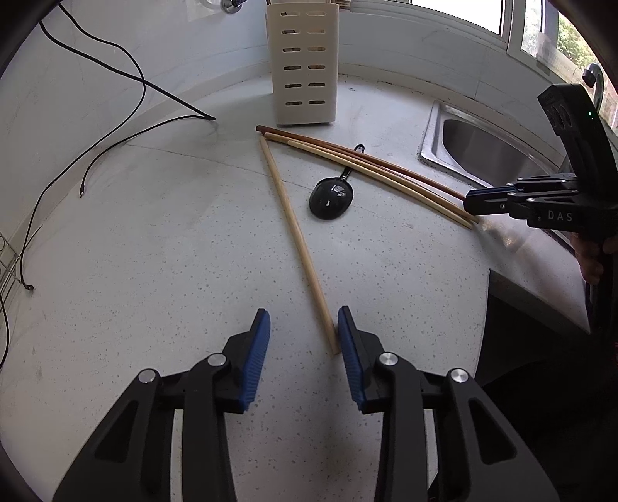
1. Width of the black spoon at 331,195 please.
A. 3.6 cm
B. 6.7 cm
A.
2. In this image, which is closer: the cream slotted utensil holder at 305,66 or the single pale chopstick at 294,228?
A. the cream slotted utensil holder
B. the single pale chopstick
B.
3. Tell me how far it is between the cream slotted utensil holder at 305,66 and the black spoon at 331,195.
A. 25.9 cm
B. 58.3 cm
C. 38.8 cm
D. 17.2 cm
D.
